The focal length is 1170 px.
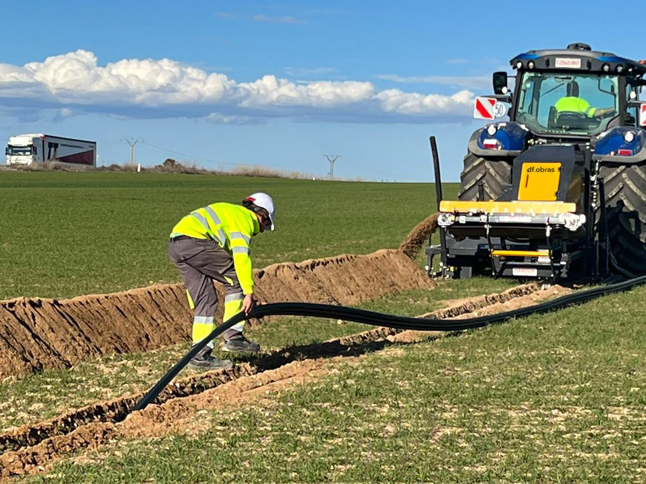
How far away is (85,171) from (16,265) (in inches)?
1977

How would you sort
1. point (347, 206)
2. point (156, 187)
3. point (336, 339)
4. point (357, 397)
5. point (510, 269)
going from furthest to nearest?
point (156, 187) > point (347, 206) > point (510, 269) > point (336, 339) > point (357, 397)

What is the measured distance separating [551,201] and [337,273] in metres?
2.90

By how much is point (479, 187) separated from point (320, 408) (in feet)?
25.7

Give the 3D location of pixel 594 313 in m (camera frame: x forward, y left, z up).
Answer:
(12.32, -2.88, -0.76)

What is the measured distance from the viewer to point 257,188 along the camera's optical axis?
165 ft

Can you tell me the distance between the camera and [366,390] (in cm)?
812

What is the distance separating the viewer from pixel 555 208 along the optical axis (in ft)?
43.3

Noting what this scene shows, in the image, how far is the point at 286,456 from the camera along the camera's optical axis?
6.40m

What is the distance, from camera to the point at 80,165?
69.1m

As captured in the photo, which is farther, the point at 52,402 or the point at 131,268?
the point at 131,268

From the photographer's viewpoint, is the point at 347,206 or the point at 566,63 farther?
the point at 347,206

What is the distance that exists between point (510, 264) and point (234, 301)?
18.9 ft

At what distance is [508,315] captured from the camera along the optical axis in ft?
38.4

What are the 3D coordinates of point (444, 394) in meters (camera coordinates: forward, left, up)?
(8.03, -0.84, -1.05)

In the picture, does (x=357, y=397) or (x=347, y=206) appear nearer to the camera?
(x=357, y=397)

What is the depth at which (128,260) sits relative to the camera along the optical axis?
1713 cm

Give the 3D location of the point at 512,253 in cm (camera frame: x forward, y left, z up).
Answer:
(1402, -228, -14)

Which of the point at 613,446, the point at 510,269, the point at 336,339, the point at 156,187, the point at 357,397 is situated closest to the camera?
the point at 613,446

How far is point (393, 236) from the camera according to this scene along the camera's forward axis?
23308 millimetres

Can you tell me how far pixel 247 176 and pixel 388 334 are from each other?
58.0 m

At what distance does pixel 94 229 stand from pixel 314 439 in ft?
56.7

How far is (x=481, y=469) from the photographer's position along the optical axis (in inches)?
240
